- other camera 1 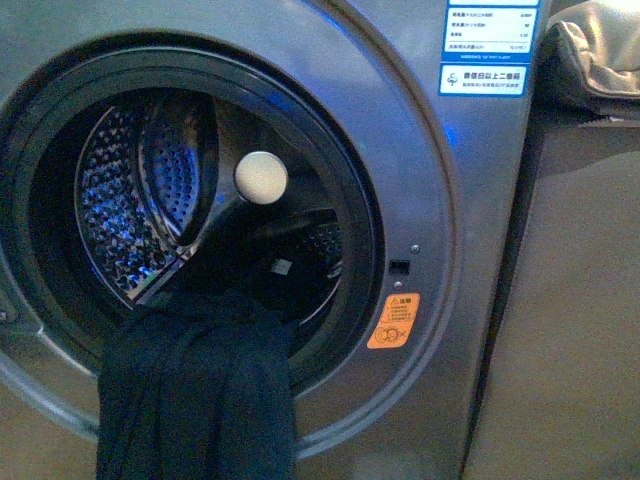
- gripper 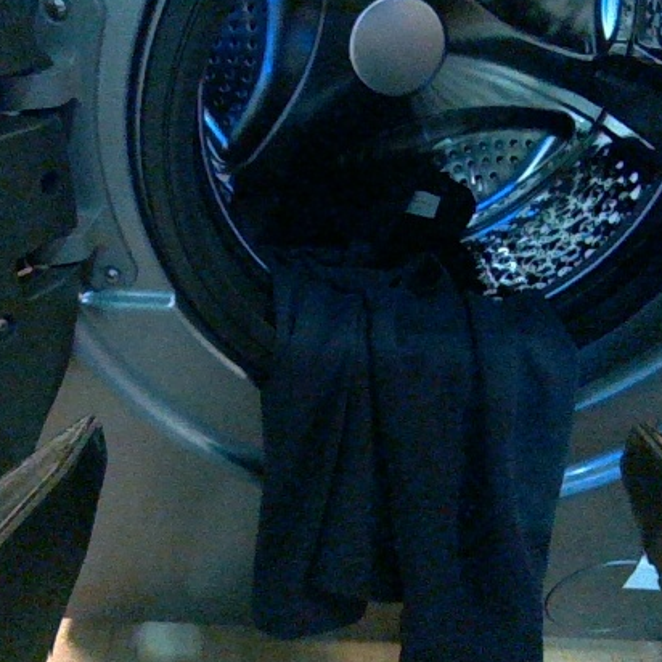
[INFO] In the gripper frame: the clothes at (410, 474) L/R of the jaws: right
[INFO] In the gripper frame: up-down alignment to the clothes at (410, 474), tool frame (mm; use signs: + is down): 213
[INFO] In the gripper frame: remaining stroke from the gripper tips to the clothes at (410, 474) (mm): 217
